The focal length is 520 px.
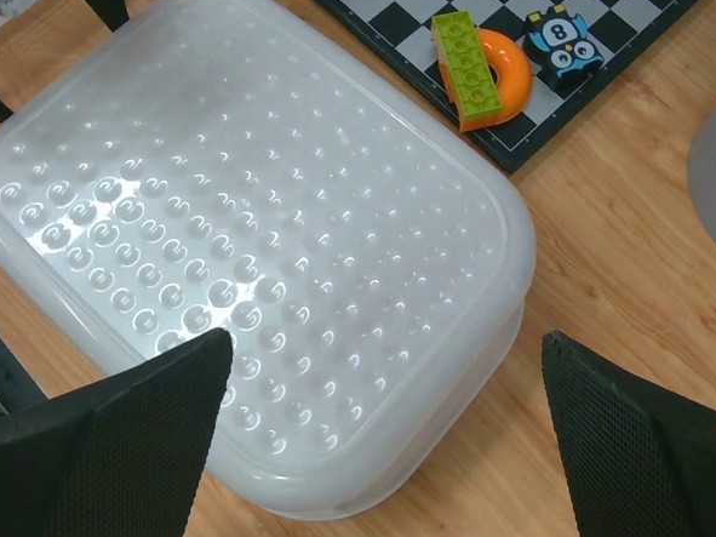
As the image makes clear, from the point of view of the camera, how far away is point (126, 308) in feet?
0.92

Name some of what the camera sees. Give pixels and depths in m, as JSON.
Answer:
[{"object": "container", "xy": [248, 228], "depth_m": 0.290}]

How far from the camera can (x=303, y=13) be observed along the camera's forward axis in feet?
1.67

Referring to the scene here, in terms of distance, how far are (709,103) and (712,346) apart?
0.23m

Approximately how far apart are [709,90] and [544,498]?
40.2 cm

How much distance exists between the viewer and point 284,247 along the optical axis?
0.28 meters

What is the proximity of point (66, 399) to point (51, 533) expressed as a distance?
25mm

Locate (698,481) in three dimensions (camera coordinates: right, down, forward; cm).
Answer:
(4.6, 2.9, 6.5)

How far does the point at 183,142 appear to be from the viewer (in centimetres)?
30.6

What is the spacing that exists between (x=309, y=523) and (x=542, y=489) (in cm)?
17.5

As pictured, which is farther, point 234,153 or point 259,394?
point 234,153

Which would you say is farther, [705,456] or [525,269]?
[525,269]

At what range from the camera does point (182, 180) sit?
0.30 m

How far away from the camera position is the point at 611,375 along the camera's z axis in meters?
0.10

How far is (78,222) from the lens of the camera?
29.5cm

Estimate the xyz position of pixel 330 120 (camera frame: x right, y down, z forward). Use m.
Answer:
(-0.015, -0.085, 0.305)

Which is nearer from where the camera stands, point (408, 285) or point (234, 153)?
point (408, 285)

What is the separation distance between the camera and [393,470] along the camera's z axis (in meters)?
0.27
